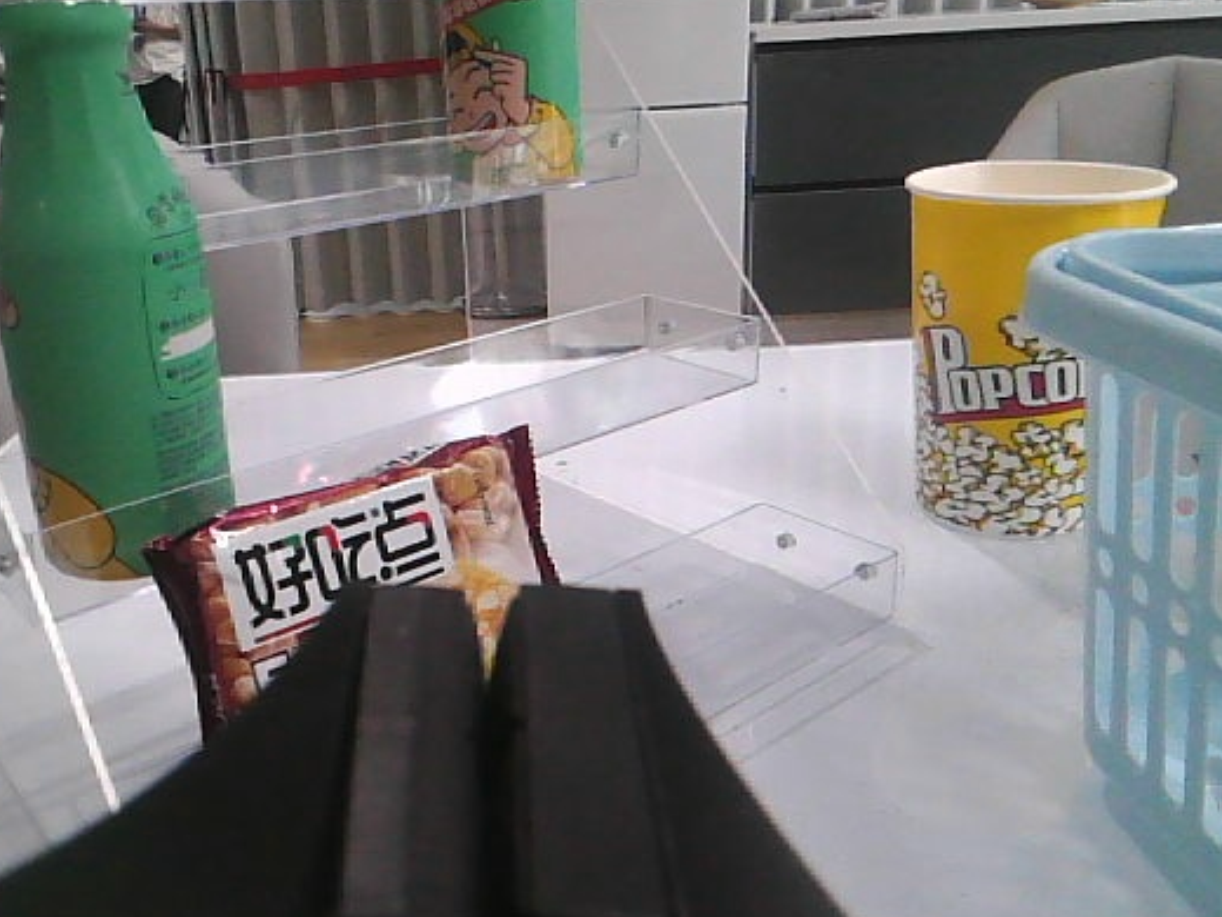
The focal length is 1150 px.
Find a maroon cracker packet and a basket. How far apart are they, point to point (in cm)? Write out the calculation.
Maroon cracker packet: pixel (356, 565), depth ≈ 36.8 cm
Basket: pixel (1162, 509), depth ≈ 33.5 cm
Gap in the image plane ≈ 23.8 cm
Depth gap = 36.8 - 33.5 = 3.3 cm
Straight-line distance = √(gap in the image plane² + depth gap²) = √(23.8² + 3.3²) = 24.0 cm
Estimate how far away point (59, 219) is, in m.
0.345
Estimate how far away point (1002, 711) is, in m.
0.454
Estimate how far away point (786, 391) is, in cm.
83.4
